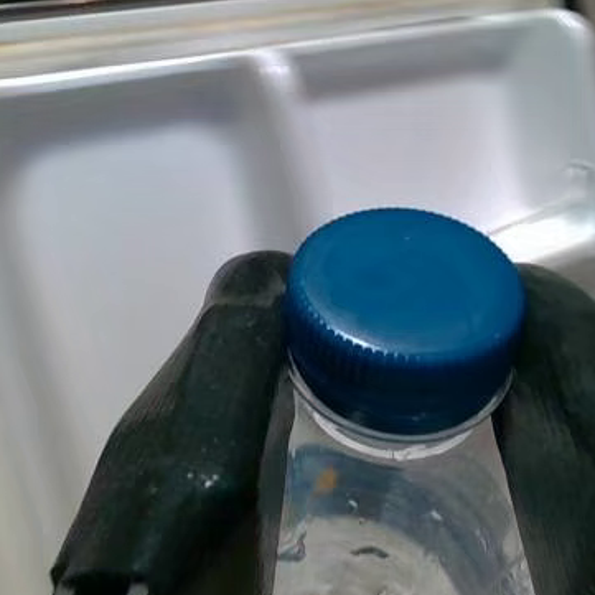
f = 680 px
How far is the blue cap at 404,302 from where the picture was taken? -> 3 in
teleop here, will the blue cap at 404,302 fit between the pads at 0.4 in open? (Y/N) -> N
